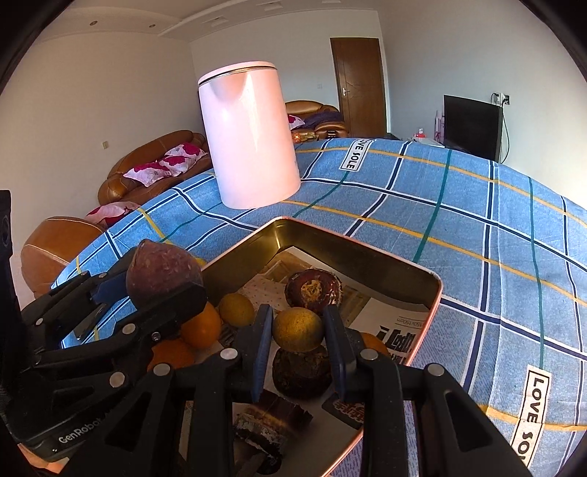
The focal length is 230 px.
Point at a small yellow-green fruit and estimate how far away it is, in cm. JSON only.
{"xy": [298, 330], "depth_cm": 10.4}
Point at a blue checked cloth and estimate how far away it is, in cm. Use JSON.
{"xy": [392, 207], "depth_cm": 27.1}
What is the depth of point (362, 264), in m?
0.17
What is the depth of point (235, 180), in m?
0.31
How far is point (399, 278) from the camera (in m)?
0.15
